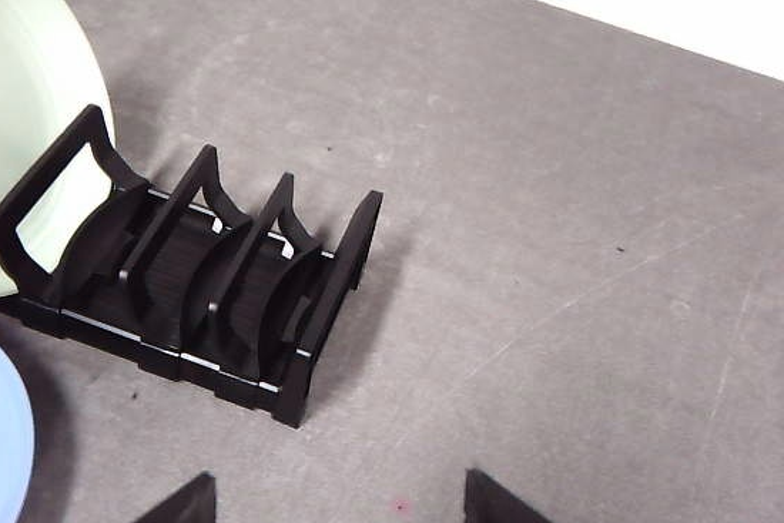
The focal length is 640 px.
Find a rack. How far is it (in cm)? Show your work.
Pixel: (221, 301)
Opposite edges: (14, 187), (338, 310)
Size in pixels = √((338 − 14)² + (310 − 187)²) = 347 px
Actual size ≈ 17.3 cm
Distance = focal length × actual size ÷ size in pixels = 640 × 17.3 ÷ 347 = 31.9 cm
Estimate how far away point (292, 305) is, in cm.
38.3
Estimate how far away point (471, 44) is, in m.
0.583
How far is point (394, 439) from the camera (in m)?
0.367
